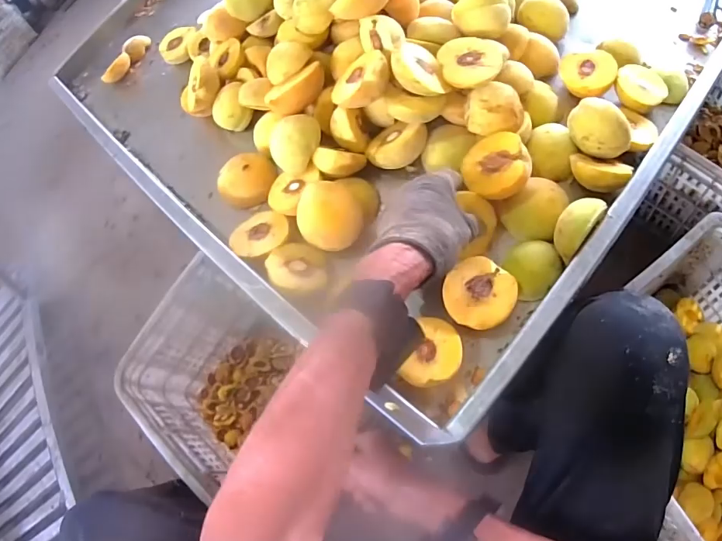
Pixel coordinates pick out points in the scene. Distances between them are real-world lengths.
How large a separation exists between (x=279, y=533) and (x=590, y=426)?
0.251 m

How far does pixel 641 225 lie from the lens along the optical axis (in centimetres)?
84.0

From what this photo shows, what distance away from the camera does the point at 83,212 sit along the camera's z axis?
127.1cm

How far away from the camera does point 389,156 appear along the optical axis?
0.512 meters

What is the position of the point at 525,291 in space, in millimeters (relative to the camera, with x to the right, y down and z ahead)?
(160, 19, 444)

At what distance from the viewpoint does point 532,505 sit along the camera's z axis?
0.383 m

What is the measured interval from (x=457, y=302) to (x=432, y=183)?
114mm

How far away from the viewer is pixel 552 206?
1.467ft

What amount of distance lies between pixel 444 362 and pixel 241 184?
331mm

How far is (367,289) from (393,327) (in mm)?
36

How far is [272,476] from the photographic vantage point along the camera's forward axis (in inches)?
10.24

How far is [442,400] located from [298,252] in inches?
8.52

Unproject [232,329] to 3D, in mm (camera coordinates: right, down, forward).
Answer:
(-254, 111, 911)

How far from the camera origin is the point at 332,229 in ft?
1.621

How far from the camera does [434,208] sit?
0.396m

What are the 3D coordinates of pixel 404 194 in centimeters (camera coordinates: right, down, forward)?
(3.7, -6.8, 41.7)

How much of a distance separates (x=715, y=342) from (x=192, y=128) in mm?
910

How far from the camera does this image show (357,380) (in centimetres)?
32.9
